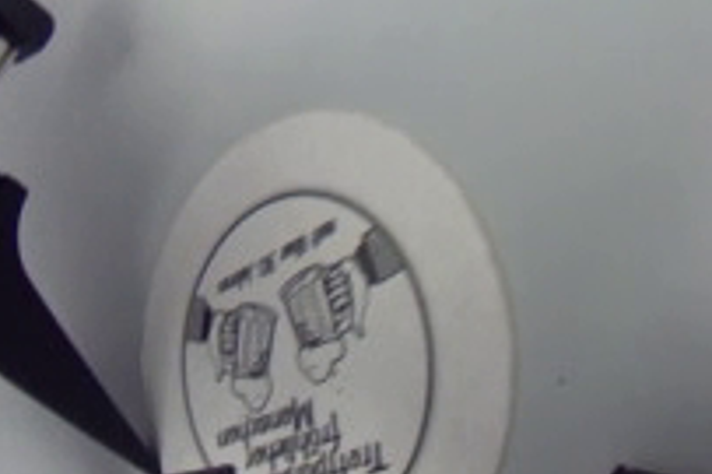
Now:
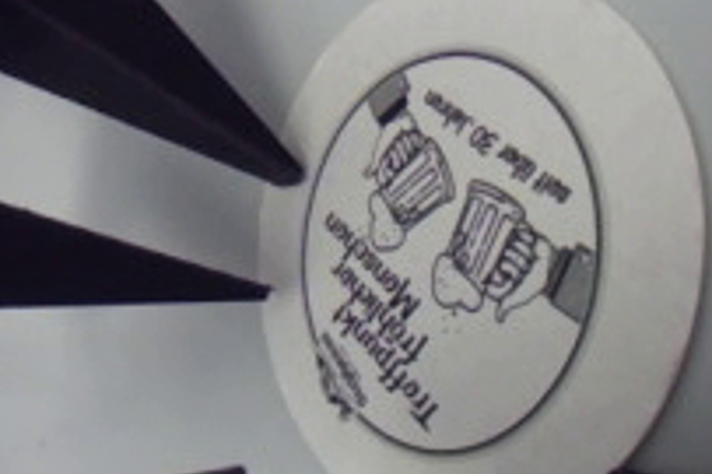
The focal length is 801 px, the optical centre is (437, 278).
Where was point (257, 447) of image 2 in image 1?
out of view
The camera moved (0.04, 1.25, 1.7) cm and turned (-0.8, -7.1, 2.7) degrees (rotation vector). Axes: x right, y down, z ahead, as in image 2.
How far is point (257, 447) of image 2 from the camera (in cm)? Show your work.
Same point in image 1: out of view, so can't triangulate
Depth by eye ~ 17.4 cm
